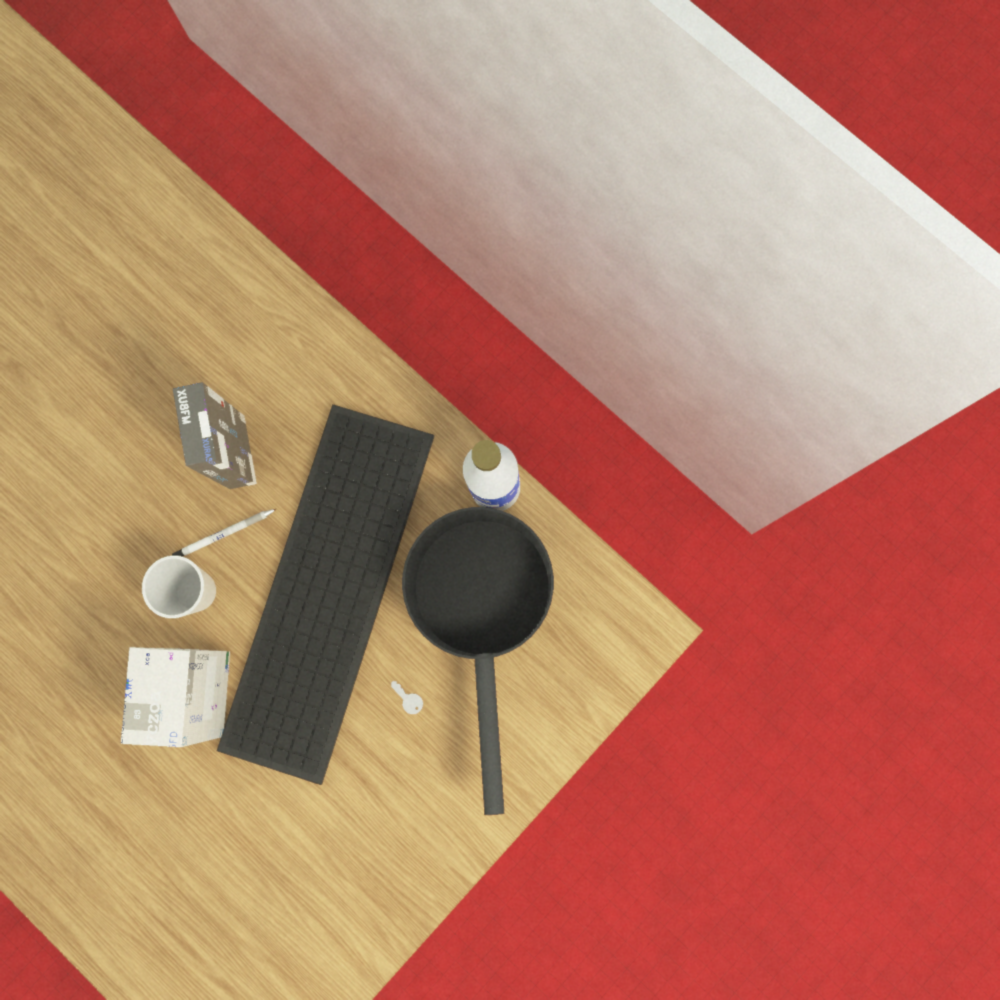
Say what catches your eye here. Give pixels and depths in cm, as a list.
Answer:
- key [408,699]: 138.7 cm
- pot [479,605]: 139.7 cm

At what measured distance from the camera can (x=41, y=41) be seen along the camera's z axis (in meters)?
1.52

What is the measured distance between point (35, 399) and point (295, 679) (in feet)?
1.57

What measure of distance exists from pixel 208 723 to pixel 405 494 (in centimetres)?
34.6

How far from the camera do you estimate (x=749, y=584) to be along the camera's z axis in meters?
2.10

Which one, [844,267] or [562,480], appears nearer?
[844,267]

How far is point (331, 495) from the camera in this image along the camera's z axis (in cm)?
140.8

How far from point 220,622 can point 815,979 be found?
1255 mm

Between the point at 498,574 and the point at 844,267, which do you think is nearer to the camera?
the point at 844,267

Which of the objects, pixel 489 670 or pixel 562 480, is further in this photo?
pixel 562 480

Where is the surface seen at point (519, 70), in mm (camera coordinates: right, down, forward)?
(20, -431, 1178)

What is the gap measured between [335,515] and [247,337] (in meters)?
0.25

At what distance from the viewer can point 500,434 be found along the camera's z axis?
2154 millimetres

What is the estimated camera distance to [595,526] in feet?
6.97

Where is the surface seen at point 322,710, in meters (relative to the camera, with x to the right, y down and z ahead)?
(-0.208, 0.247, 1.376)

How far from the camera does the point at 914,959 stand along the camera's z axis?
200.6cm

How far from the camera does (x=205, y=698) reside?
1311mm

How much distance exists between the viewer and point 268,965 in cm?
135.5
